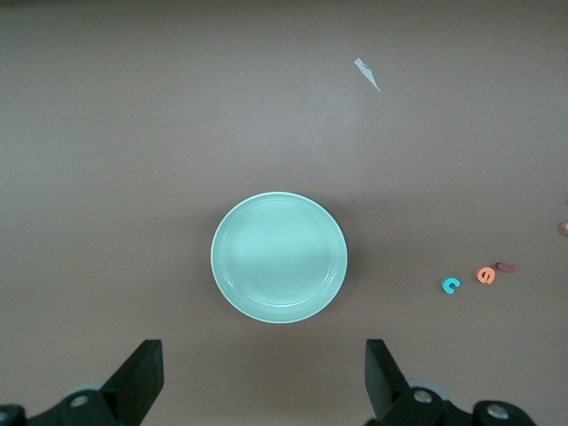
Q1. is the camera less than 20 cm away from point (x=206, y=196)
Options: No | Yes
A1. No

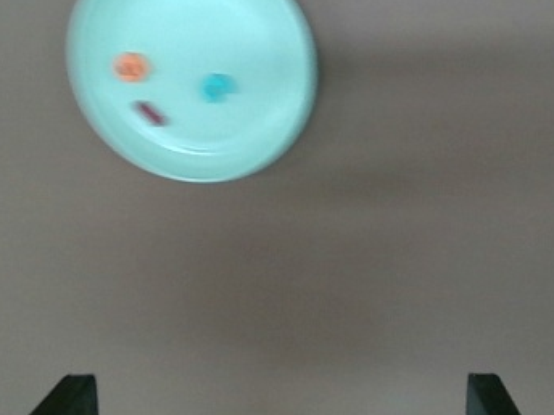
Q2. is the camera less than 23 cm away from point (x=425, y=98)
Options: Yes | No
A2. No

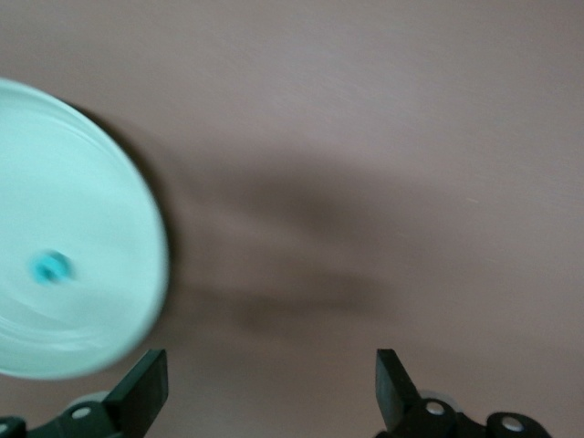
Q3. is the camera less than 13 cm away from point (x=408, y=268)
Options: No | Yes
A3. No

